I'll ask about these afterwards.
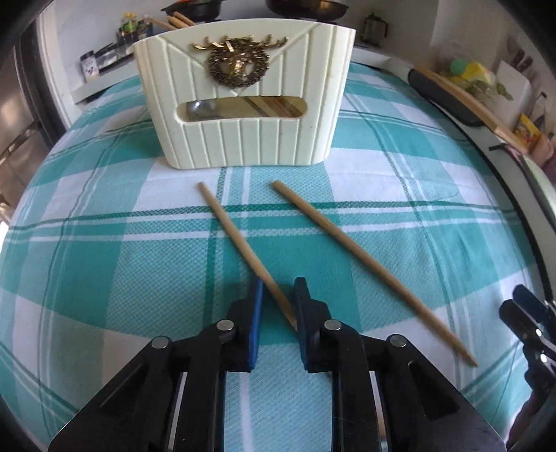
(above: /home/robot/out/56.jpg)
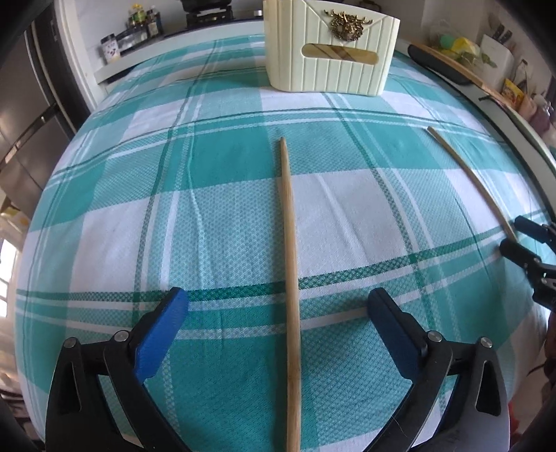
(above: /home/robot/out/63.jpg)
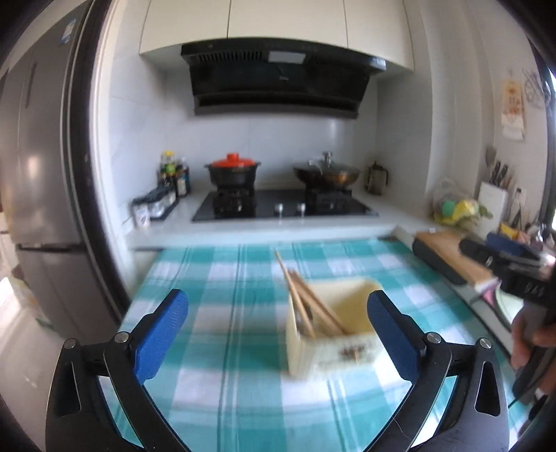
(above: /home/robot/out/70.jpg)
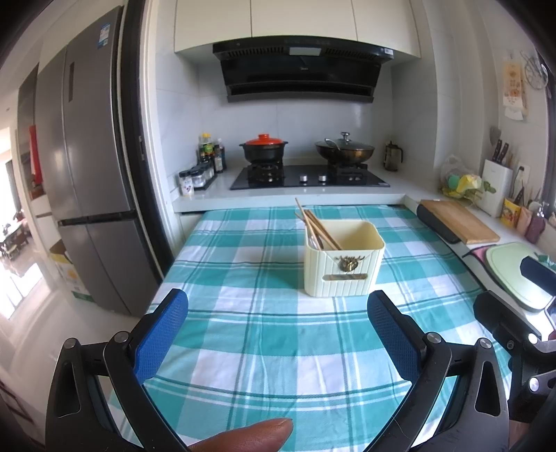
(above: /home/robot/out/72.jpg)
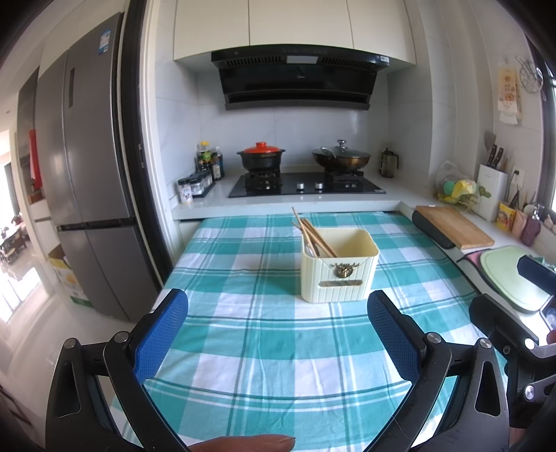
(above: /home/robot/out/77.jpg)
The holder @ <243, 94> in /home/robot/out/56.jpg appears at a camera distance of 123 millimetres.
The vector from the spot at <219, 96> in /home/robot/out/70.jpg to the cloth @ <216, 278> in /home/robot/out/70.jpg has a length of 865 millimetres.
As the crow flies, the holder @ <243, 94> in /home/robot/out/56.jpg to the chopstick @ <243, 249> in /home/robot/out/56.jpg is 105 millimetres.
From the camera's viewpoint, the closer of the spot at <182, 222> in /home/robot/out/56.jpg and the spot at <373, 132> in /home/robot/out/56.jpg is the spot at <182, 222> in /home/robot/out/56.jpg.
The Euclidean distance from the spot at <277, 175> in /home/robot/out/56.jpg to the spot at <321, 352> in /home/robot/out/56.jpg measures 142 millimetres.
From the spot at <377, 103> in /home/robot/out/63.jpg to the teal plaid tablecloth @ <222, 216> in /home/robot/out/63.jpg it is 244 millimetres.
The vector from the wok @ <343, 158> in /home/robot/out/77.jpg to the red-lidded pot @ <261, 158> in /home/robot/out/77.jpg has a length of 395 millimetres.
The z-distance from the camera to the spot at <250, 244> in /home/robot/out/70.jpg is 708 millimetres.
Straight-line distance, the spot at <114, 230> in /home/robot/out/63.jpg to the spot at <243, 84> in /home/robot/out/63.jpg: 238 millimetres.
